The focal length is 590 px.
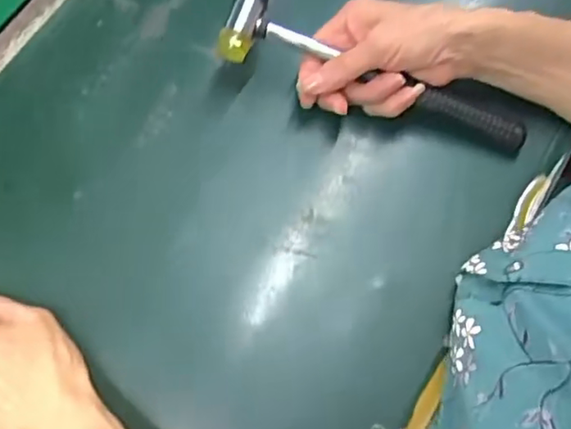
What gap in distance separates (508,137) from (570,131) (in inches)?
1.93

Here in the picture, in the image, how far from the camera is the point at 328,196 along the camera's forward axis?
46.3 centimetres

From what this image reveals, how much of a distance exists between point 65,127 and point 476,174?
1.022 ft

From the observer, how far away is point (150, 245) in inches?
17.69

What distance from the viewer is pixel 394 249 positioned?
0.467 metres

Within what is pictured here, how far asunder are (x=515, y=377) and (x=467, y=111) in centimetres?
21.0

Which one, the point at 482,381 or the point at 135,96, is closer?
the point at 482,381

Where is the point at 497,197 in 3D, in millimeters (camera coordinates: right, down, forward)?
(163, -13, 453)

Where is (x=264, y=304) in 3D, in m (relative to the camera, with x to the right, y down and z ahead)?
(-0.017, 0.070, 0.462)

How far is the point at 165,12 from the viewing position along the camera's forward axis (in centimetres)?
48.9

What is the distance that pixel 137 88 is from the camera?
0.462 metres

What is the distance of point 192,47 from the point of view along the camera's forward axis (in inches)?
18.96

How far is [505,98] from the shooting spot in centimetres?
44.4

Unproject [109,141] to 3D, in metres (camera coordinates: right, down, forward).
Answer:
(-0.132, -0.055, 0.441)

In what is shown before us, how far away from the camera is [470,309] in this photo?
37.3 cm

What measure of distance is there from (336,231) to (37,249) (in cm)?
22.1

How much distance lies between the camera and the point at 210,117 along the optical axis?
0.461 metres

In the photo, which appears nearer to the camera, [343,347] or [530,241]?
[530,241]

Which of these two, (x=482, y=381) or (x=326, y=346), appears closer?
(x=482, y=381)

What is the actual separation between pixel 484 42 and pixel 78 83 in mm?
305

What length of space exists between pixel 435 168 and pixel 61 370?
29.9 centimetres

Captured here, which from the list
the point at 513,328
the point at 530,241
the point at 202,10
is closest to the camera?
the point at 513,328

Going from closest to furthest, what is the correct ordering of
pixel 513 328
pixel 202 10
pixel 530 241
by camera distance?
pixel 513 328
pixel 530 241
pixel 202 10
